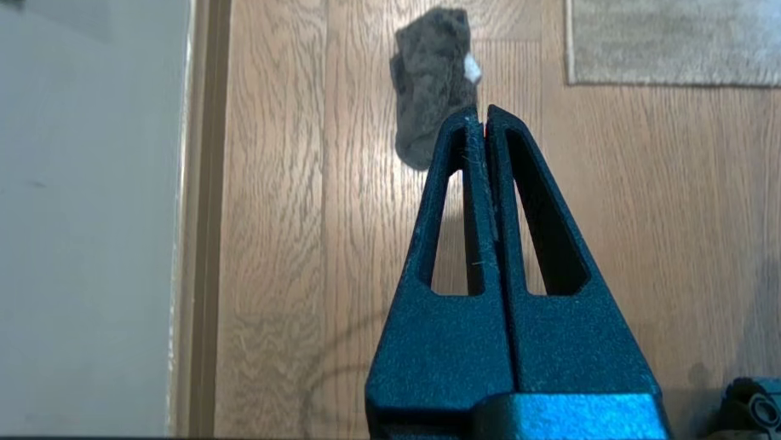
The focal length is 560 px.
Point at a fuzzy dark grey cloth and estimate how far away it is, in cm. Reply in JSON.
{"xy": [436, 92], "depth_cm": 63.7}
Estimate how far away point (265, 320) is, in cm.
63.5
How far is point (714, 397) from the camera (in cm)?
62.5
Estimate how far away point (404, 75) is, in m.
0.64
